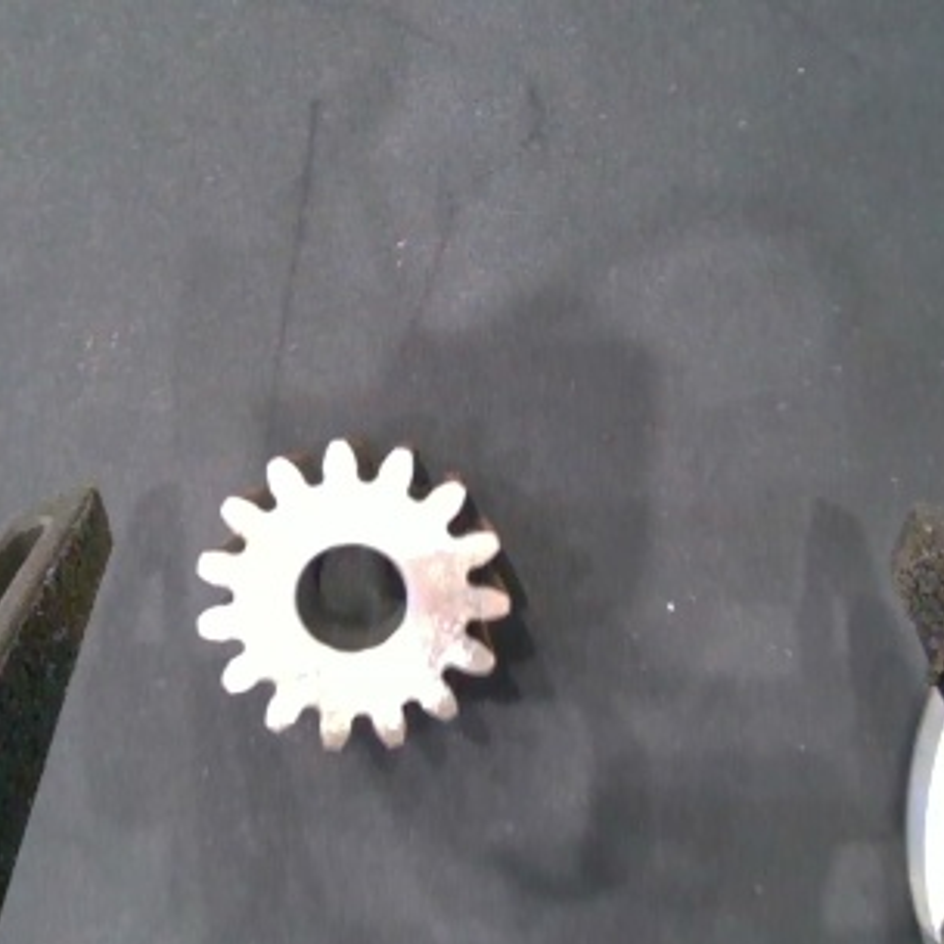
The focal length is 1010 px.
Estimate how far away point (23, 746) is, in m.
0.098
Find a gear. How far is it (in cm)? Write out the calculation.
Location: (361, 510)
Edges: (354, 448), (354, 725)
Size in the image = 725 − 448 = 277 px
Real size ≈ 3.8 cm
Depth = focal length × real size / size in the image = 1010 × 3.8 / 277 = 13.9 cm
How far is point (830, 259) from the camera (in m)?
0.154
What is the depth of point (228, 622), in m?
0.138
